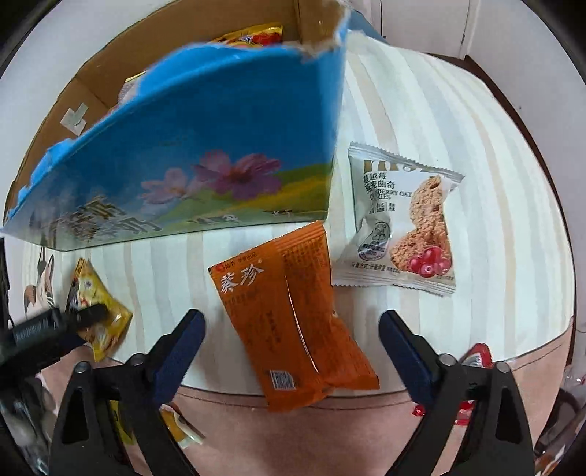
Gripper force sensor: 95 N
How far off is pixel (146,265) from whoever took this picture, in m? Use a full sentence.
The z-distance from the camera to pixel (146,265) is 0.167 meters.
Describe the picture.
Black gripper fingers reach toward several small wrapped packets lying on a striped cloth beside an open blue box.
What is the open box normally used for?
It is used for holding and storing items.
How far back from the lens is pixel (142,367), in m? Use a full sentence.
Seen from the camera, pixel (142,367) lies at a depth of 0.061 meters.
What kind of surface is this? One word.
Table
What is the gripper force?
The gripper force is 95 N.
